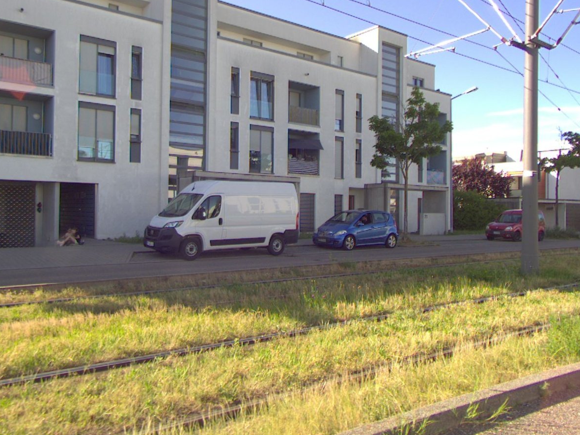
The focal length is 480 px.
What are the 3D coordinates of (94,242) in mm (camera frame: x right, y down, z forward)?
(-6835, 859, 16199)

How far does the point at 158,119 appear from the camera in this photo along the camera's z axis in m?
22.1

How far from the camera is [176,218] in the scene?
14.6m

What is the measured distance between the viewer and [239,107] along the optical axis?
25.4m

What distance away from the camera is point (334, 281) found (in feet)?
32.7

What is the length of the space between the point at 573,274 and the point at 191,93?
1913 cm

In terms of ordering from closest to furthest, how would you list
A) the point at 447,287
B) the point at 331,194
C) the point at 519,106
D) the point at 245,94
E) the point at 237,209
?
the point at 447,287 < the point at 519,106 < the point at 237,209 < the point at 245,94 < the point at 331,194

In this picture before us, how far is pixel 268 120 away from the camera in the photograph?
26799 mm

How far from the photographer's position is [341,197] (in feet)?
101

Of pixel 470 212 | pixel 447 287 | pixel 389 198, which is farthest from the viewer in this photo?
pixel 470 212

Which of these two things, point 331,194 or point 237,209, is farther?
point 331,194

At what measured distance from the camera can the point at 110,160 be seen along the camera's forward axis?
68.1ft

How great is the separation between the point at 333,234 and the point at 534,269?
28.4ft

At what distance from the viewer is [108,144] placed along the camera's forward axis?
2084cm

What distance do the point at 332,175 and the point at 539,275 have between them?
1973cm

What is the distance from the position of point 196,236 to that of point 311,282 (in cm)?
686

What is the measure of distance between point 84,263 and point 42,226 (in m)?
10.4

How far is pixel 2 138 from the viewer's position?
1790 cm

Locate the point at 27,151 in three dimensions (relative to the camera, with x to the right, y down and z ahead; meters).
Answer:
(-10.65, -2.55, 18.36)

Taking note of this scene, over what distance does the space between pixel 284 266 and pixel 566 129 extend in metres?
27.6

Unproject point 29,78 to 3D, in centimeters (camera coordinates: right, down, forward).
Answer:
(-1062, -546, 1837)

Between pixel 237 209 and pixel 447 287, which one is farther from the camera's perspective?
pixel 237 209

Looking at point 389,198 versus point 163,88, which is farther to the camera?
point 389,198
